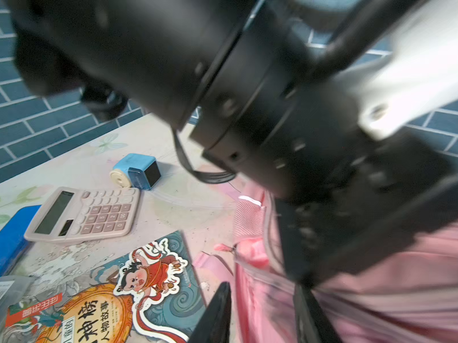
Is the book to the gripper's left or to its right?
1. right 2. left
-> 2.
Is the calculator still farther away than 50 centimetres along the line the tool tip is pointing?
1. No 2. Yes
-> 1.
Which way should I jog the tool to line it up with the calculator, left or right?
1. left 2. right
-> 1.
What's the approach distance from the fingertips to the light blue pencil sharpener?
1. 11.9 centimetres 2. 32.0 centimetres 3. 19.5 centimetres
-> 2.
